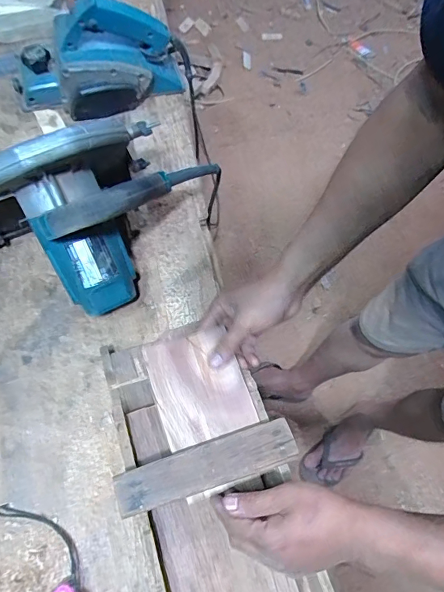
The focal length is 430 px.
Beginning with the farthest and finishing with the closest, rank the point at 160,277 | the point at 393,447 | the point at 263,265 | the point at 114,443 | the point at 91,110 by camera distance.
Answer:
the point at 263,265 → the point at 393,447 → the point at 91,110 → the point at 160,277 → the point at 114,443

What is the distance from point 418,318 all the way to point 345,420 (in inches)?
20.96

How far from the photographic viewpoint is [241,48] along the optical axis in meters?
1.89

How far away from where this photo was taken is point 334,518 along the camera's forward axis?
0.39 m

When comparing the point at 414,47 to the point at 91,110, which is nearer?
the point at 91,110

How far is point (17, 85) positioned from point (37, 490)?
631 millimetres

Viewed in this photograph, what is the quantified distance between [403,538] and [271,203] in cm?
122.2

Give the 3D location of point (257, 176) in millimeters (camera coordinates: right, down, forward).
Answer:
(126, -427, 1514)

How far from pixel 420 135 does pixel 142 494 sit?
1.492 feet

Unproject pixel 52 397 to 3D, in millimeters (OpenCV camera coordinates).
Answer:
(-221, 131, 556)

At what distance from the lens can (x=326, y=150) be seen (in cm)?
160.5

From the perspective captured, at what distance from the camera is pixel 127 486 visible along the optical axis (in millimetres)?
427

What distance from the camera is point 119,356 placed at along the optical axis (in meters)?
0.55

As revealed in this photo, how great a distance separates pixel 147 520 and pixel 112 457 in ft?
0.42

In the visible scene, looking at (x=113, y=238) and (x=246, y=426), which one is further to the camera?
(x=113, y=238)

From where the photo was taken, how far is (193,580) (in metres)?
0.44

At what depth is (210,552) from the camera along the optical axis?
0.45 metres

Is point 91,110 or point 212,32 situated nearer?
point 91,110

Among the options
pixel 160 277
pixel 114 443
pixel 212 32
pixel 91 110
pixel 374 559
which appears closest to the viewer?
pixel 374 559

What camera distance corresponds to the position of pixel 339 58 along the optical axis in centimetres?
198.7

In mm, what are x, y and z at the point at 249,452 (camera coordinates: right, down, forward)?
(29, 164, 454)

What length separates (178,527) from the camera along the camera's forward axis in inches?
17.94

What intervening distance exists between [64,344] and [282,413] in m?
0.77
